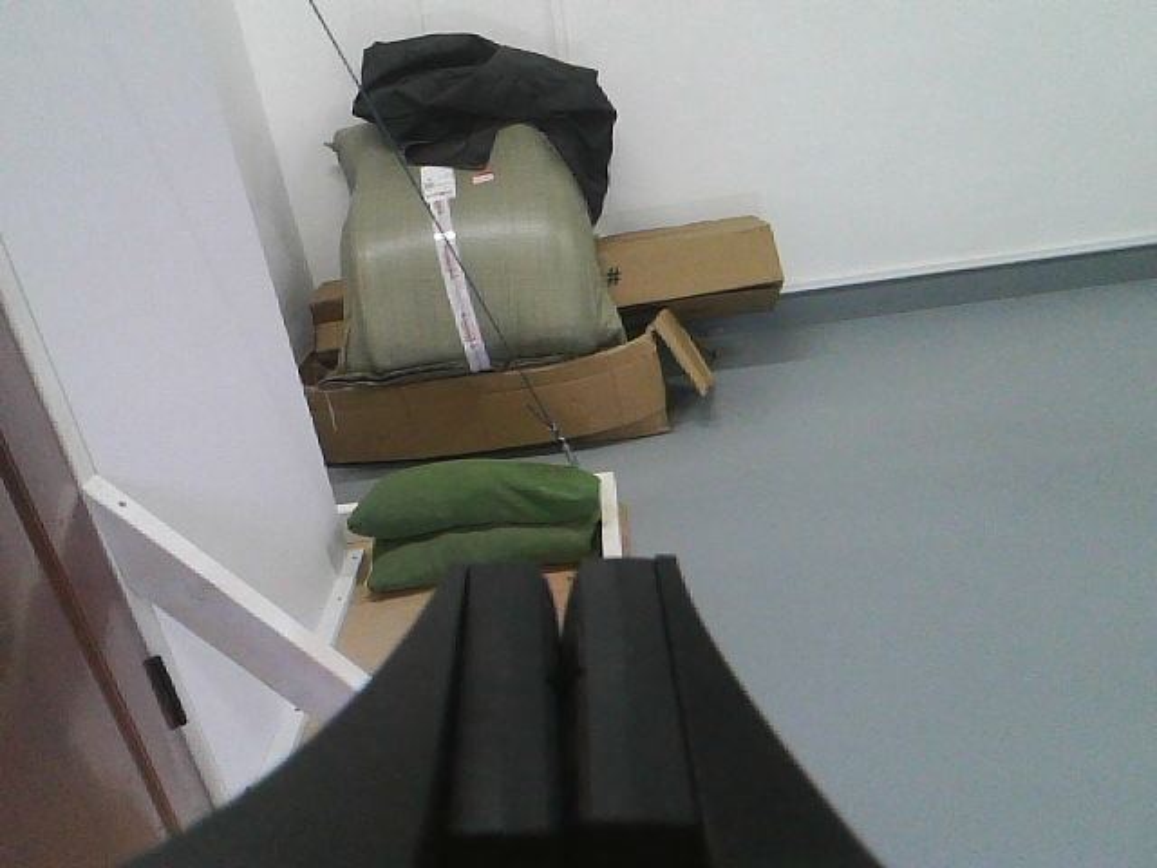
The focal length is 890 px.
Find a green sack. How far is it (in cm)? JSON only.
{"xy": [472, 492], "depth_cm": 162.3}
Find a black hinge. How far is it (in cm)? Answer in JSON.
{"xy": [158, 677], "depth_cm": 105.3}
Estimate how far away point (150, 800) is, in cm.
84.7
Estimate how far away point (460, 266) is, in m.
1.929
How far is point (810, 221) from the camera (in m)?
2.453
